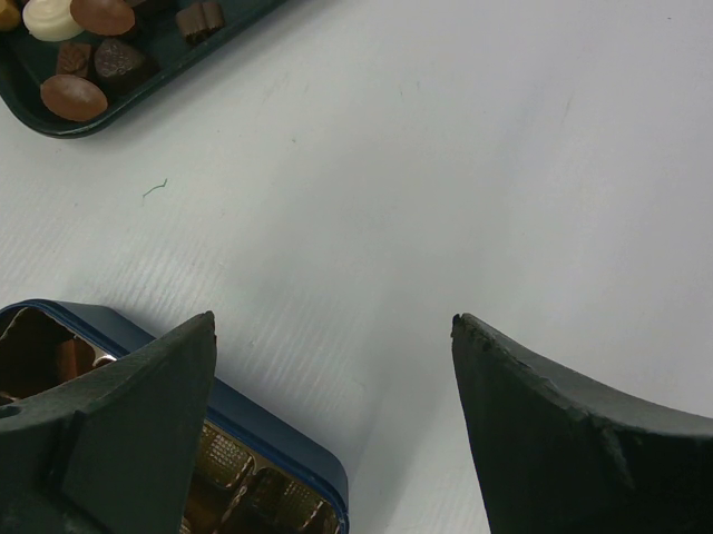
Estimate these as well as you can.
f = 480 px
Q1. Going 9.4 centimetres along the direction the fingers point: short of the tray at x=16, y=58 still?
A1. yep

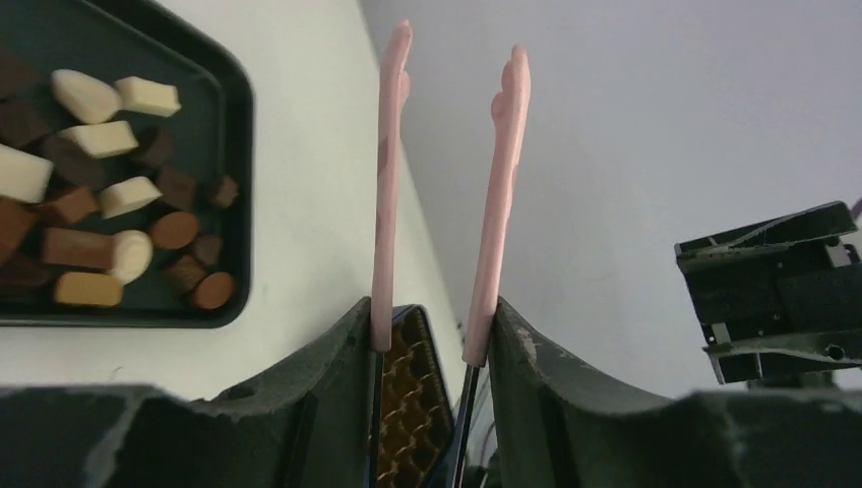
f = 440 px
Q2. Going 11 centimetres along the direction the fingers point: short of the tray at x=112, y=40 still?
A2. yep

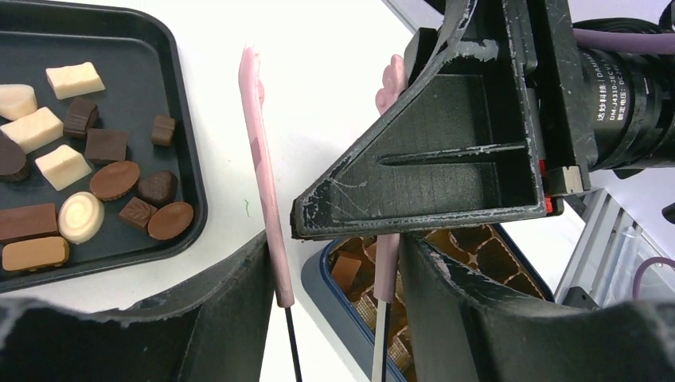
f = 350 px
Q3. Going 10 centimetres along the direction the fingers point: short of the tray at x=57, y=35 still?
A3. yep

